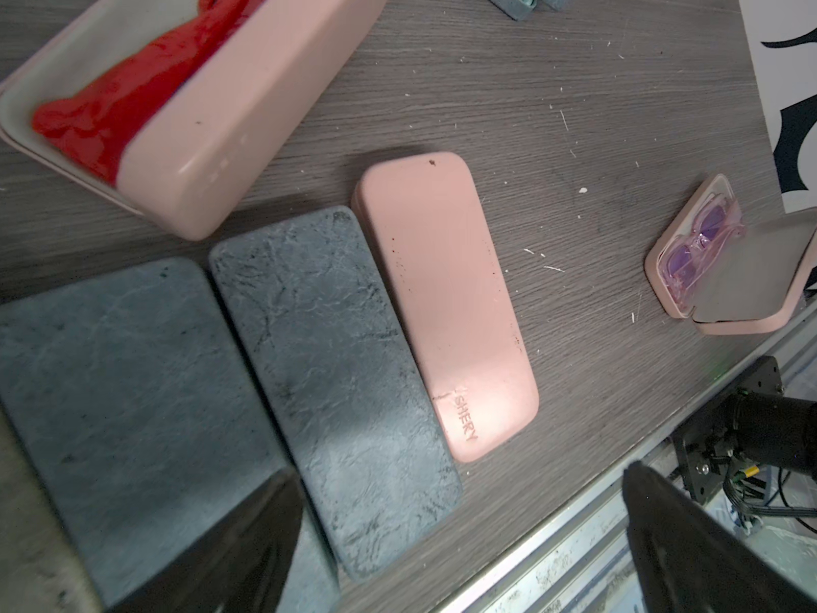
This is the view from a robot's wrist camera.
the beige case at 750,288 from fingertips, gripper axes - 26.2 centimeters right, 4.4 centimeters down and 21.3 centimeters forward.
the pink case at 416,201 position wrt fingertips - 2.1 centimeters left, 4.7 centimeters up and 12.5 centimeters forward.
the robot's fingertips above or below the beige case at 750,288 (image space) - Below.
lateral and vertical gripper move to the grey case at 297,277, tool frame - 7.1 centimeters left and 2.6 centimeters up.
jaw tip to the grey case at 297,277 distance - 10.8 centimeters.
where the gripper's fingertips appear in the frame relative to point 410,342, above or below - Below.
